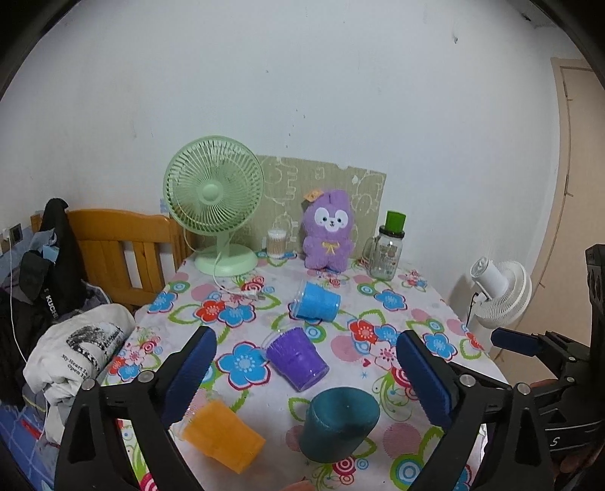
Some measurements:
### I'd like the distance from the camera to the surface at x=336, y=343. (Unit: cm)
39.0 cm

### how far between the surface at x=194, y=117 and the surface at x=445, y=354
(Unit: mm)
847 mm

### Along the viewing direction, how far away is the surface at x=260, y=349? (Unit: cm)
35.6 cm

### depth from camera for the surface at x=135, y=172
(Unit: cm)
55.1 cm

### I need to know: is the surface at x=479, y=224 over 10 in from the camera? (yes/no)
yes

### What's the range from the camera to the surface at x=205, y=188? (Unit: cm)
40.6 cm

